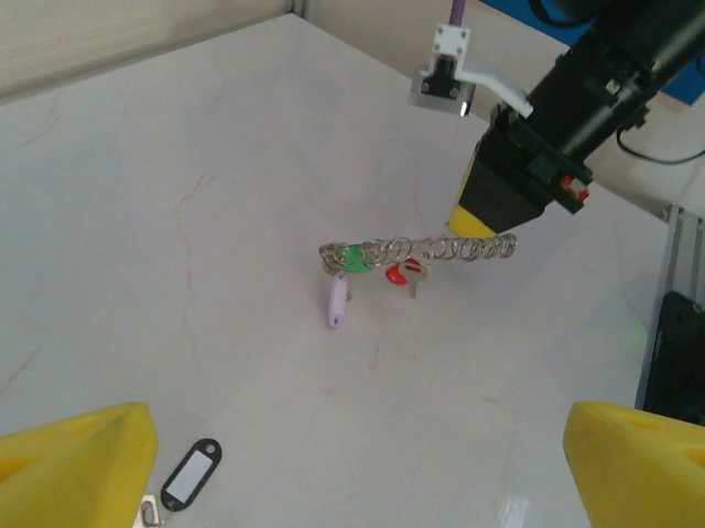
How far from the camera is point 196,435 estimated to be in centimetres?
30.6

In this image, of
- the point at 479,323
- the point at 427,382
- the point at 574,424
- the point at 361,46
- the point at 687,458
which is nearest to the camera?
the point at 687,458

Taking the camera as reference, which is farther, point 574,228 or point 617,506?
point 574,228

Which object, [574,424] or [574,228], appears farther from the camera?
[574,228]

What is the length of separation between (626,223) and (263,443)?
1.812 feet

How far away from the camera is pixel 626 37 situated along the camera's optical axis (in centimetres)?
23.4

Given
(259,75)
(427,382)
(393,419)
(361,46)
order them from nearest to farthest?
(393,419)
(427,382)
(259,75)
(361,46)

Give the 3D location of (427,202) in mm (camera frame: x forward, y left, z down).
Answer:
(521, -90, -73)

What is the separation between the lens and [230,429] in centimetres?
31.3

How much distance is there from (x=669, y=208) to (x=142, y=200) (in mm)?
722

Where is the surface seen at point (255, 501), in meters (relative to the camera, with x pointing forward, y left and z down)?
(0.288, 0.066, 0.160)

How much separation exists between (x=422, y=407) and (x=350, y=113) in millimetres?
413

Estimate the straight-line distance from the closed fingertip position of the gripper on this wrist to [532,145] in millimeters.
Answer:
215

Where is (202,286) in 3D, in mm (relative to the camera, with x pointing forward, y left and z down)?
(380, 133, 20)

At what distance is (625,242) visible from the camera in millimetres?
562

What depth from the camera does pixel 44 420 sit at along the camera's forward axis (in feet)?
0.950

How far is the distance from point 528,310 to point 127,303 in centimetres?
38.1

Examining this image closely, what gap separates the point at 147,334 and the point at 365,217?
0.250 m

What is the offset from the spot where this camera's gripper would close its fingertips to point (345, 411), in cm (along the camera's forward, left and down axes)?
(24.7, 0.8, 8.2)

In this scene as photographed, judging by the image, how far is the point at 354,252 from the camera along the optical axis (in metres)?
0.364

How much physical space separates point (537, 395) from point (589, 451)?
0.336 metres

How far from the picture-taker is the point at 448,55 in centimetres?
25.9

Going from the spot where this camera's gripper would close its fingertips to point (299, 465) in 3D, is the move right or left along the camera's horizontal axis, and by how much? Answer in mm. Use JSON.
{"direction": "left", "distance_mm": 40}

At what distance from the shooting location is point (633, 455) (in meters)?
0.072

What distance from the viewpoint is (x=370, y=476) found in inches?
12.39

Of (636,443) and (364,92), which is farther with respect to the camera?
(364,92)

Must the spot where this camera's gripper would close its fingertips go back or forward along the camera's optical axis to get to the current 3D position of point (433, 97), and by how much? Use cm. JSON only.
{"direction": "forward", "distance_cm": 18.2}
